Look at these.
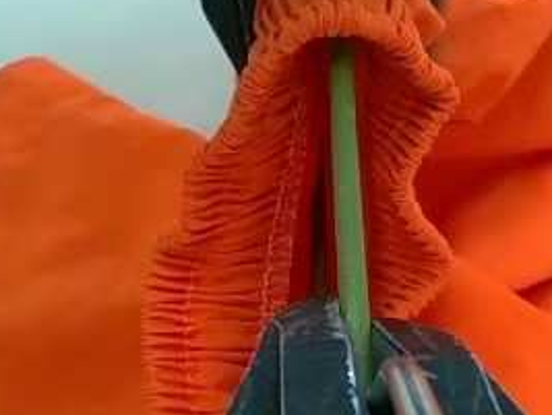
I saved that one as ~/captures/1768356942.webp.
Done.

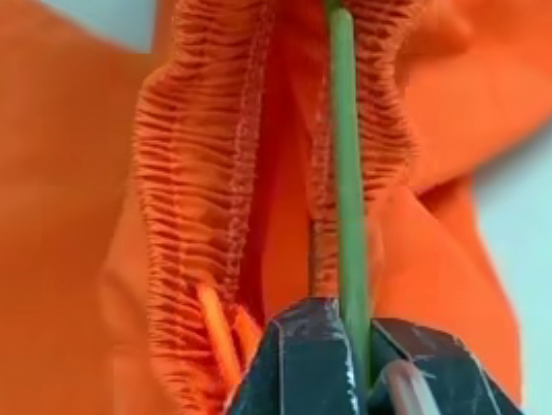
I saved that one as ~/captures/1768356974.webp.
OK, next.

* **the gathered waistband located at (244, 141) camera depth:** 0.131 meters
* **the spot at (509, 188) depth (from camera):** 0.264 meters
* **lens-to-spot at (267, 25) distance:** 0.128 meters
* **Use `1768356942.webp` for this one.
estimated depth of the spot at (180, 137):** 0.271 meters
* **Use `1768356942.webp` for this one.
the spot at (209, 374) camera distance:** 0.129 meters
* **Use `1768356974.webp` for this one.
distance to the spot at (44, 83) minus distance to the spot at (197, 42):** 0.162 meters
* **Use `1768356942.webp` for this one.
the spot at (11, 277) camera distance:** 0.252 meters
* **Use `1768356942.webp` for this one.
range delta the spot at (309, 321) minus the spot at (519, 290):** -0.144 meters
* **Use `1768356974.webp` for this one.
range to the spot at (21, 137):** 0.281 meters
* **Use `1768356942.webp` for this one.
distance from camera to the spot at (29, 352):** 0.234 meters
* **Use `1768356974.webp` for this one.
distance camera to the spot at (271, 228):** 0.136 meters
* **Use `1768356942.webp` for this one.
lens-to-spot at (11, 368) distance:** 0.232 meters
